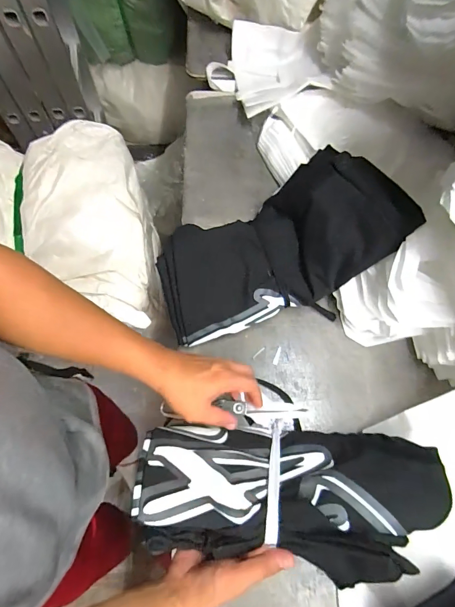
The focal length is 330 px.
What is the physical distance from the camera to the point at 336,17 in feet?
2.322

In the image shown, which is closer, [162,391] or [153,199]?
[162,391]

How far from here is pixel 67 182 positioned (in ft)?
2.418

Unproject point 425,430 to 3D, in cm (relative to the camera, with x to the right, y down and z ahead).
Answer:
(28.6, 18.3, 46.9)

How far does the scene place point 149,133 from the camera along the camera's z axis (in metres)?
1.696

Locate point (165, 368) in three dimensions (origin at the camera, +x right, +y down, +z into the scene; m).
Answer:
(-0.073, 0.076, 0.395)

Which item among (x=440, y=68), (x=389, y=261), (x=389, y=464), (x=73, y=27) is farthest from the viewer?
(x=73, y=27)

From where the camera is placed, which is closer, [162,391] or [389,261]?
[162,391]

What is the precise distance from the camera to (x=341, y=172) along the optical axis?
52.0cm

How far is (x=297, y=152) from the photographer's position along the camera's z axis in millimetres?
685

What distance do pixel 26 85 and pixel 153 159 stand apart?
0.758 meters

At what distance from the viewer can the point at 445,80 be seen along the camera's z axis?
553 mm

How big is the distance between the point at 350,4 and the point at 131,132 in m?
1.307

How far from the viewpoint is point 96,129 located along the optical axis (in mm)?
798

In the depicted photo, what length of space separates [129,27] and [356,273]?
4.667 ft

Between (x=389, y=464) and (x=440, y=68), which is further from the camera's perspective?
(x=440, y=68)

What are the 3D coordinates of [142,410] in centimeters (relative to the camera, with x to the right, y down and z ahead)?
(-26.5, 33.4, 104.2)

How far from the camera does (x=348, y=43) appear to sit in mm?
663

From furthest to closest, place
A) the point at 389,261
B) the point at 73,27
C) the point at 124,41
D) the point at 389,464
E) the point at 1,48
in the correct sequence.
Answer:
the point at 124,41, the point at 73,27, the point at 1,48, the point at 389,261, the point at 389,464

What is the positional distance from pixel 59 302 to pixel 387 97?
71.4cm

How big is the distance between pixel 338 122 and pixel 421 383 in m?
0.546

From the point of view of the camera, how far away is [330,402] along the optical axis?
0.546 m

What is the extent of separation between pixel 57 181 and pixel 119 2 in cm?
99.9
